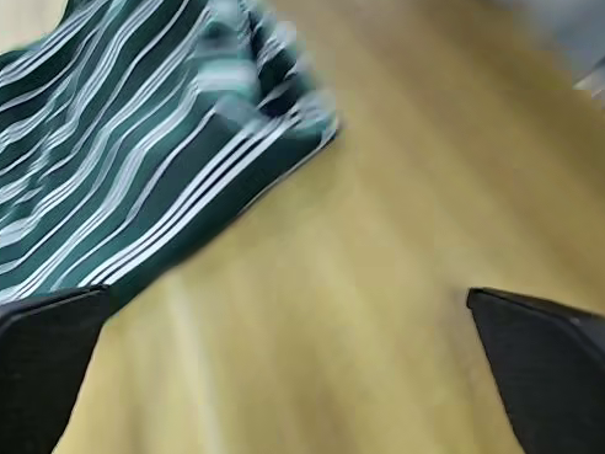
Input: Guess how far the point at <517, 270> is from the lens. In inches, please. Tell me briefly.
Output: Along the camera's viewing axis, the point at <517, 270> is 4.0 inches out.
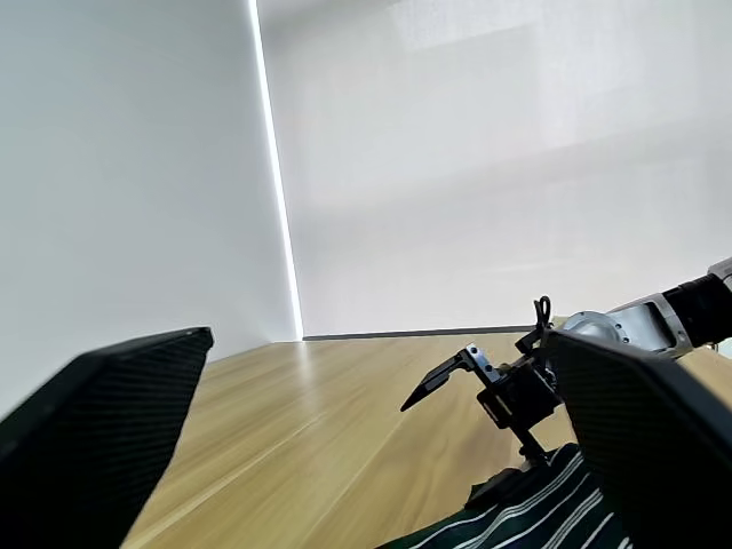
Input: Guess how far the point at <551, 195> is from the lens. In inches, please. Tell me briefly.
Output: Along the camera's viewing axis, the point at <551, 195> is 30.2 inches out.
